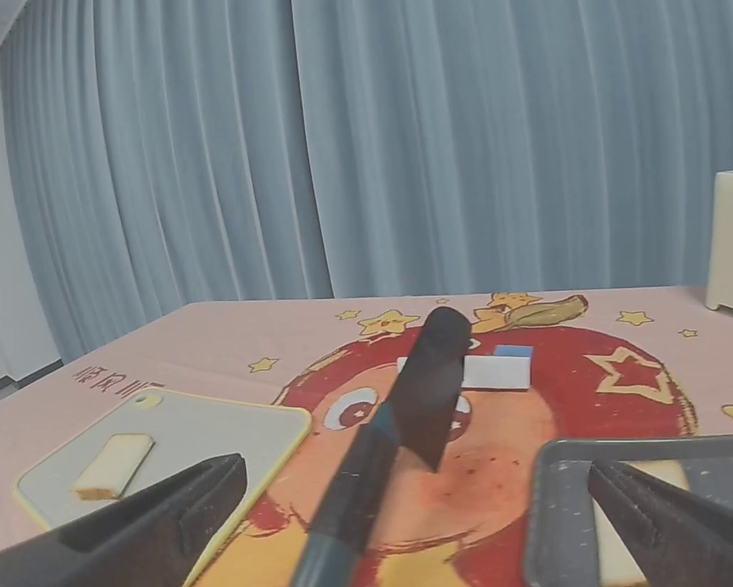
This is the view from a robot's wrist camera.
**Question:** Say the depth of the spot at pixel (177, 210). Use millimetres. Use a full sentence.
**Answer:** The distance from the camera to the spot at pixel (177, 210) is 1483 millimetres.

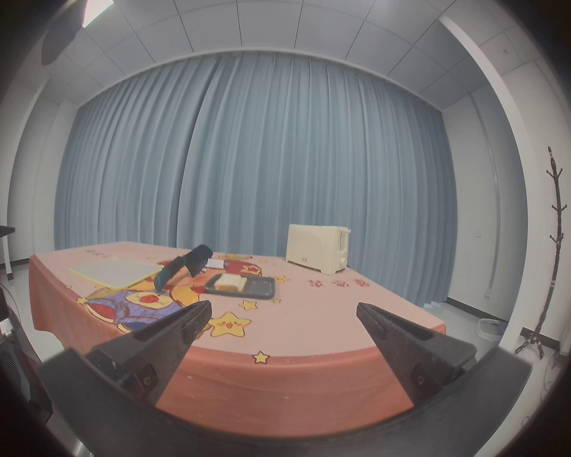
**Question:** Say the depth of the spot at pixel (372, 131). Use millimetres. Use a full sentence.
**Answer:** The distance from the camera to the spot at pixel (372, 131) is 1239 millimetres.

